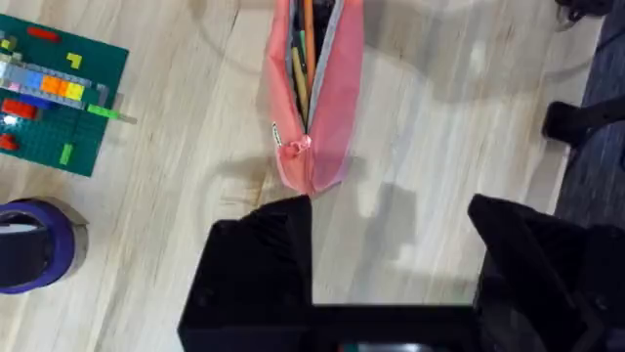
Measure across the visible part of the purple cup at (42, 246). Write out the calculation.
True size ≈ 9.2 cm
Edge pixels: (42, 200), (42, 286)
Apparent size = 286 - 200 = 86 px
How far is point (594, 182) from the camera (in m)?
1.207
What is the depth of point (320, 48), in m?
0.399
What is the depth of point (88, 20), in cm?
43.3
